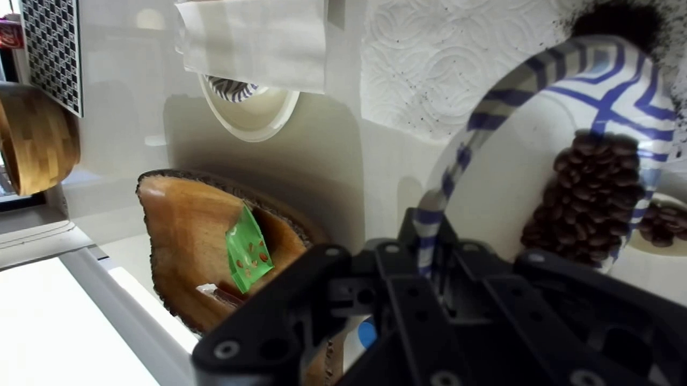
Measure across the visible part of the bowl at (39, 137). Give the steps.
Actual size ≈ 26.0 cm
Edges: (39, 90), (39, 191)
Apparent size = 191 - 90 = 101 px
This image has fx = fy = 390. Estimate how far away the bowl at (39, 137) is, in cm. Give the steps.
Depth = focal length × actual size / apparent size = 390 × 26.0 / 101 = 100.4 cm
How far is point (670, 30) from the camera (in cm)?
21.2
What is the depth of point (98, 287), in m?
1.135
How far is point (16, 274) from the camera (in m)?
1.204
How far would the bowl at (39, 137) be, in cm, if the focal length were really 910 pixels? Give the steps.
Depth = focal length × actual size / apparent size = 910 × 26.0 / 101 = 234.3 cm
